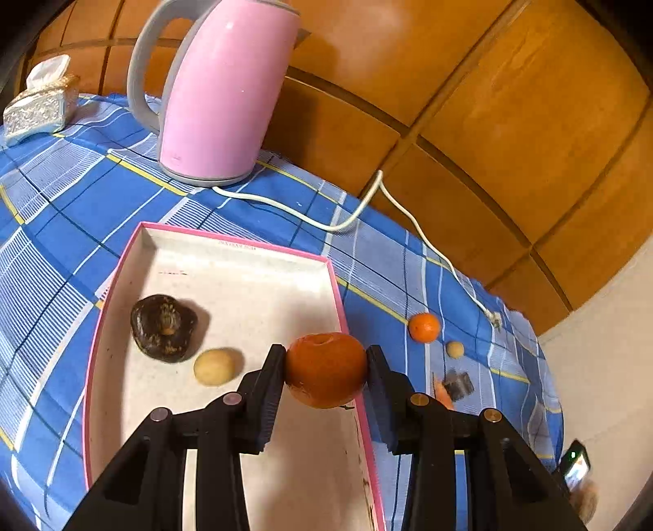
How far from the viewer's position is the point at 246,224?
26.1 centimetres

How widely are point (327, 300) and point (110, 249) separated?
0.216 metres

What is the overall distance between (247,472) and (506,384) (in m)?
0.450

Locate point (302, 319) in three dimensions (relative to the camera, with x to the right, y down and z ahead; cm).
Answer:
(-2.0, 3.2, 22.5)

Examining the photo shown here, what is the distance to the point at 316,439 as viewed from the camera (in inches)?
6.48

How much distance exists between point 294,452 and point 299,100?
46.4cm

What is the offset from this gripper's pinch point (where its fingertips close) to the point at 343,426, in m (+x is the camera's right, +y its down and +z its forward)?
(0.015, 0.077, 0.045)

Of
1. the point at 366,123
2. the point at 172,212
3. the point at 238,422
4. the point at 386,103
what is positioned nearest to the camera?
the point at 238,422

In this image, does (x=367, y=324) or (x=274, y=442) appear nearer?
(x=274, y=442)

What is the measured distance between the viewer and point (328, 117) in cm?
34.9

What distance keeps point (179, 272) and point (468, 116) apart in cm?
45.8

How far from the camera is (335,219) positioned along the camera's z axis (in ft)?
1.165

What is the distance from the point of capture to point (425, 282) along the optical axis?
0.384 m

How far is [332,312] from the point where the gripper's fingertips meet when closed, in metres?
0.092

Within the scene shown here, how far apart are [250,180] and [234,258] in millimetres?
155

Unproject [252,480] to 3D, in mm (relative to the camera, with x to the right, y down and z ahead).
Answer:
(-48, 132, 125)

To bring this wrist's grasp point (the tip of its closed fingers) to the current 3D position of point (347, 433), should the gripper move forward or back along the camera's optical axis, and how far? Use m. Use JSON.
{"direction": "forward", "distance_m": 0.040}

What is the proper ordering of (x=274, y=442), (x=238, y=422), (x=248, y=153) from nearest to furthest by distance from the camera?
(x=238, y=422) < (x=274, y=442) < (x=248, y=153)

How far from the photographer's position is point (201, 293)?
7.55 inches

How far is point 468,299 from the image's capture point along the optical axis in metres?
0.395

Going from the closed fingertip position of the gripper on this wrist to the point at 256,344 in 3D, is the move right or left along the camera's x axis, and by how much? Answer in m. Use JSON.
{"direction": "left", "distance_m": 0.054}

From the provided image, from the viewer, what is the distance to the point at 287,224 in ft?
0.964

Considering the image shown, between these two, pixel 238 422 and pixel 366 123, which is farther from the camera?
pixel 366 123

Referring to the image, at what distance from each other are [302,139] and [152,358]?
397 millimetres

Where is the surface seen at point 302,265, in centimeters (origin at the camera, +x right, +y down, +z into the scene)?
(-2.1, -1.8, 23.8)

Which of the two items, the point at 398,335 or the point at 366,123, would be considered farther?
the point at 366,123

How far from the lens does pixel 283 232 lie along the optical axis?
0.283 meters
